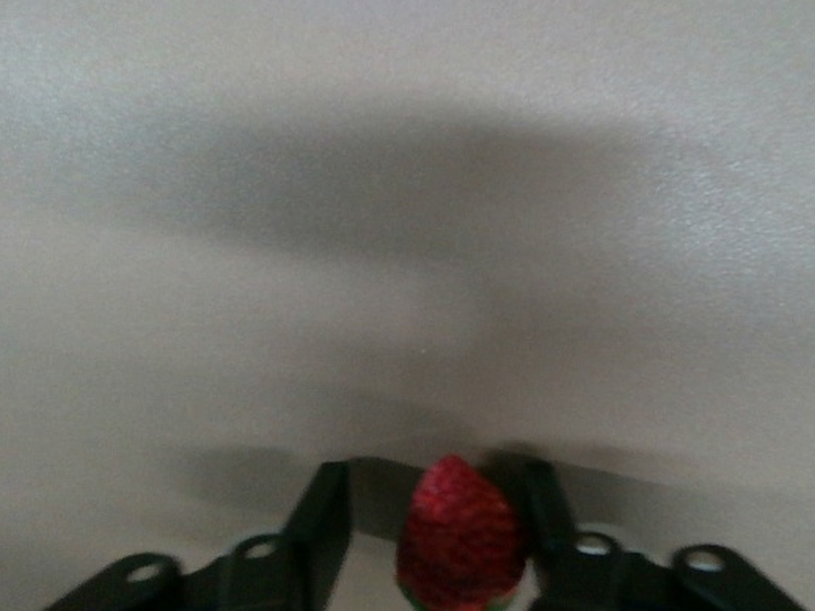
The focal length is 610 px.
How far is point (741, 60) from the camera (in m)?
0.134
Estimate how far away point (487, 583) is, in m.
0.132
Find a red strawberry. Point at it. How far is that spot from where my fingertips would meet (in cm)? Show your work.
Where the fingertips would meet: at (436, 495), depth ≈ 16.4 cm
Red strawberry: at (460, 555), depth ≈ 13.1 cm
Ahead = object depth - fingertip depth = 13.1 - 16.4 = -3.3 cm
Right of the fingertips ≈ 0.7 cm
Down from the fingertips ≈ 0.1 cm
Straight-line distance = √(ahead² + right² + down²) = √((-3.3)² + 0.7² + 0.1²) = 3.4 cm
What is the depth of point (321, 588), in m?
0.134
